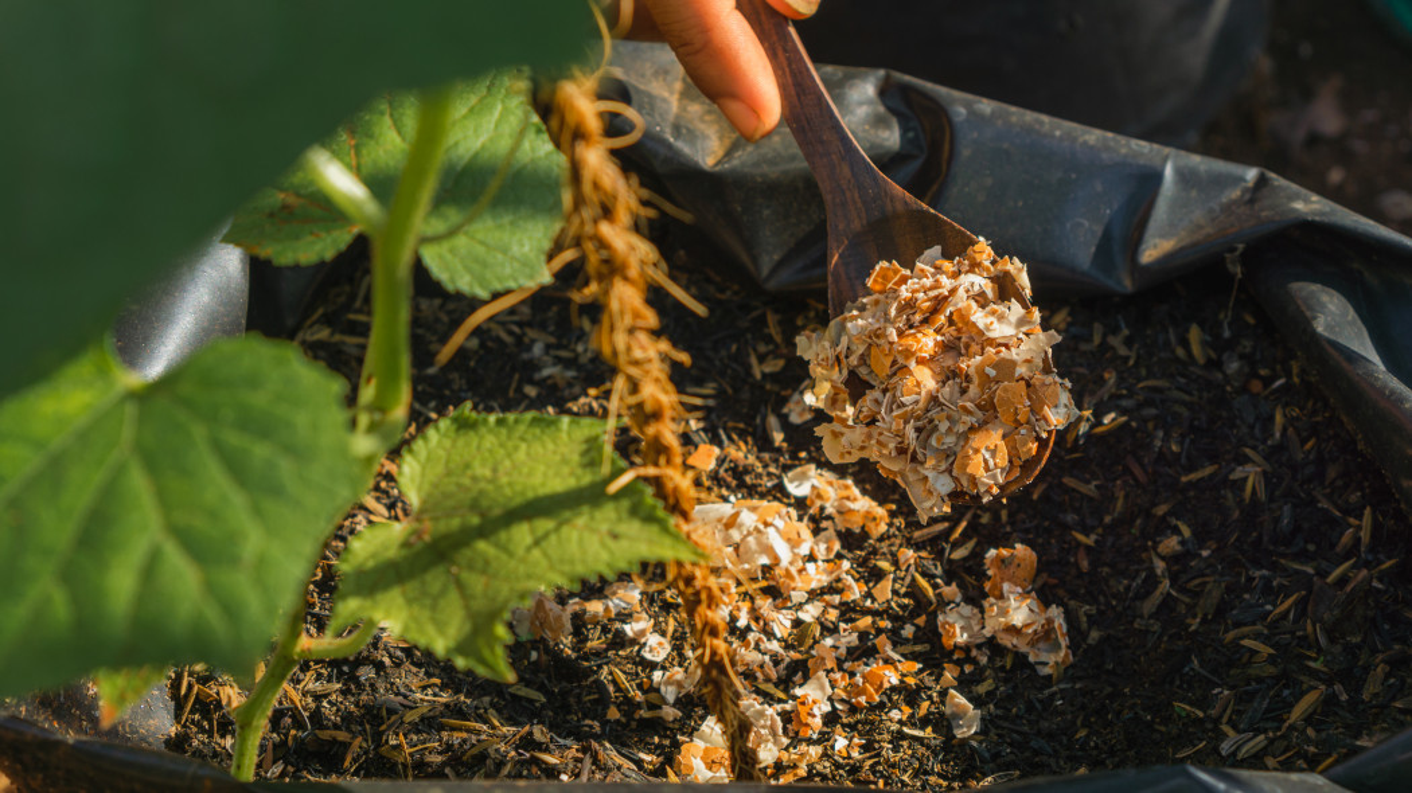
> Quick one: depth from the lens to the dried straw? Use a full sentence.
From the viewpoint of this photo, the dried straw is 12.0 inches away.
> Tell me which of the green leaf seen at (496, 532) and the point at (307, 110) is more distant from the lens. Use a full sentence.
Between the green leaf seen at (496, 532) and the point at (307, 110), the greater distance from the camera belongs to the green leaf seen at (496, 532).
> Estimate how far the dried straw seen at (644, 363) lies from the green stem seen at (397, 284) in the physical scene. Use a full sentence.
The distance of the green stem seen at (397, 284) from the dried straw seen at (644, 363) is about 2.9 inches.
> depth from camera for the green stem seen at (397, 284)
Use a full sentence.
The range from the camera to the green stem seen at (397, 284) is 10.1 inches.
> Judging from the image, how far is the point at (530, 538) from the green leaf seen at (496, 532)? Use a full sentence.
From the point at (530, 538) to the green leaf seen at (496, 532) it is 0.4 inches.
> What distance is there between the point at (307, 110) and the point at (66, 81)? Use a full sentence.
distance from the point at (307, 110) to the point at (66, 81) is roughly 1.6 inches
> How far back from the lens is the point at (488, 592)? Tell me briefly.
The depth of the point at (488, 592) is 11.5 inches.
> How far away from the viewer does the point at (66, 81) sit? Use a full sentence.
Looking through the camera, the point at (66, 81) is about 7.5 inches away.
